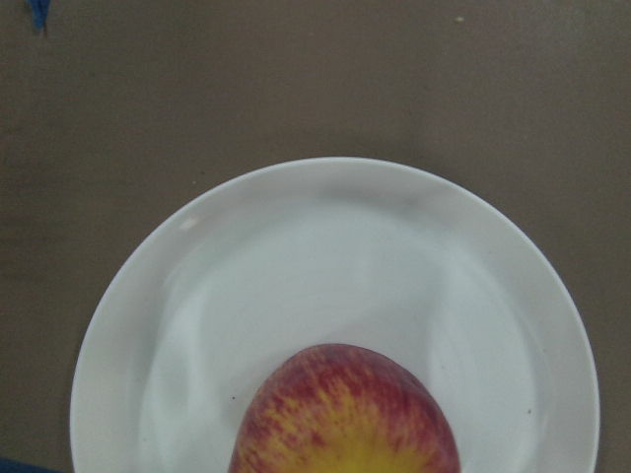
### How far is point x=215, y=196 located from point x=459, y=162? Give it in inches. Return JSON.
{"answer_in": 4}

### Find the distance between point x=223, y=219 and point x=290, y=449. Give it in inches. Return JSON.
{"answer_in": 3}

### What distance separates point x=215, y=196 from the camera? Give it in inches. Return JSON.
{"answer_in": 6}

